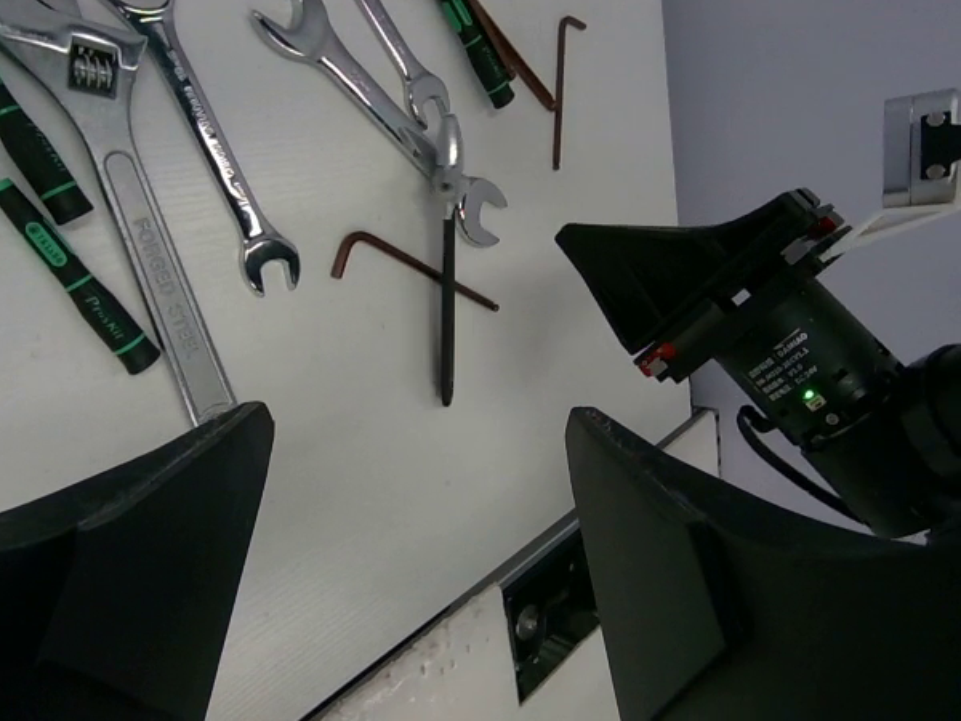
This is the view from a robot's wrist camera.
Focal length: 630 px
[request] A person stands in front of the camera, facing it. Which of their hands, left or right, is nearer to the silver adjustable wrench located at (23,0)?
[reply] right
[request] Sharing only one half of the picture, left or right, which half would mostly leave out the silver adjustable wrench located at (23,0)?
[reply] right
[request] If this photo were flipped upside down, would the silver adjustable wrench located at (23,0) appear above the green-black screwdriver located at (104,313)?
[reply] no
